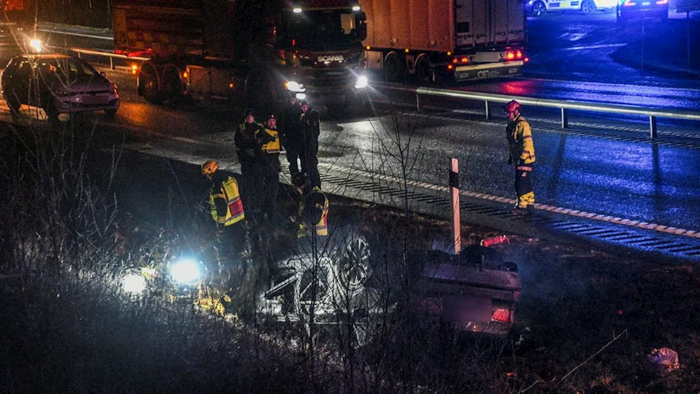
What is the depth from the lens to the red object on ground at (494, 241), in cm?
950.8
